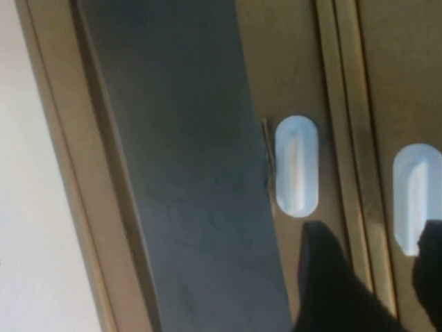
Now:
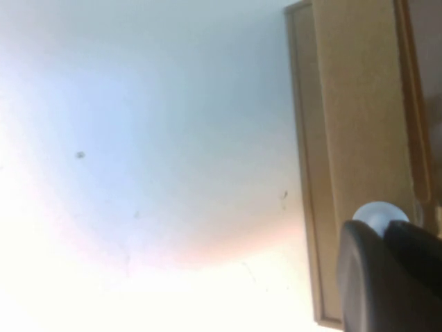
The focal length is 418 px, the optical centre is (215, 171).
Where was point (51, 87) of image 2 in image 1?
out of view
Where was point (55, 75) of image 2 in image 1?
out of view
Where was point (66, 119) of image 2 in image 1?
out of view
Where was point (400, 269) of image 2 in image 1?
on the gripper
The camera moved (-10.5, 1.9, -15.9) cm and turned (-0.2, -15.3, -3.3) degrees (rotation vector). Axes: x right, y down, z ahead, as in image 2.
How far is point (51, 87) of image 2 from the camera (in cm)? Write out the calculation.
Match in image 1: out of view, so can't triangulate
Estimated depth ≈ 20.9 cm
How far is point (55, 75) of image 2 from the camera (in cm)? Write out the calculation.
Match in image 1: out of view, so can't triangulate
Estimated depth ≈ 21.1 cm
